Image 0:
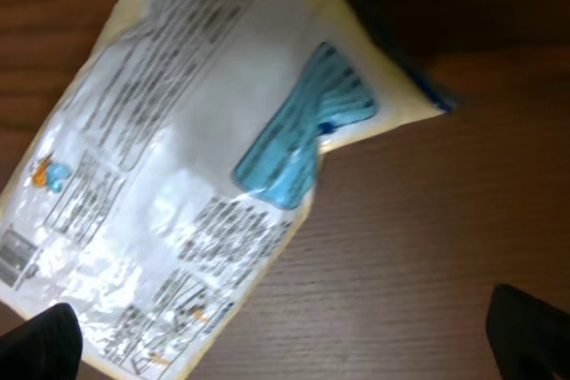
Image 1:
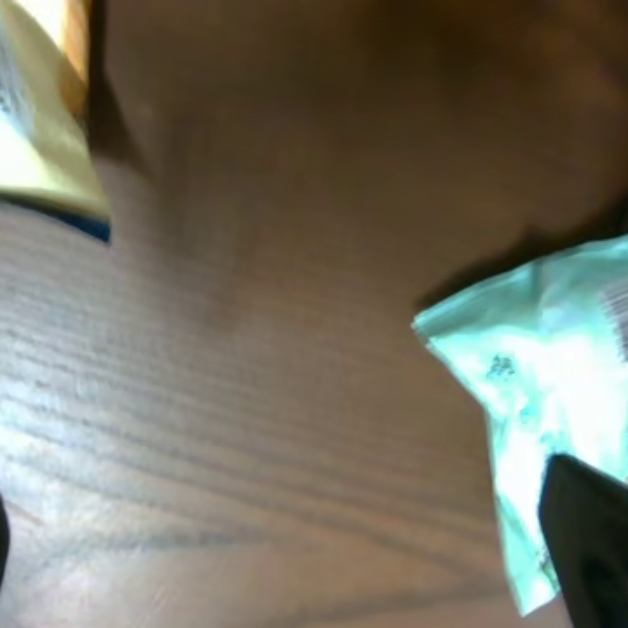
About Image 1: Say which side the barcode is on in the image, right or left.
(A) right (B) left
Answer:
A
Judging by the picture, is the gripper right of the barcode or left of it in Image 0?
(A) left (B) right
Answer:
B
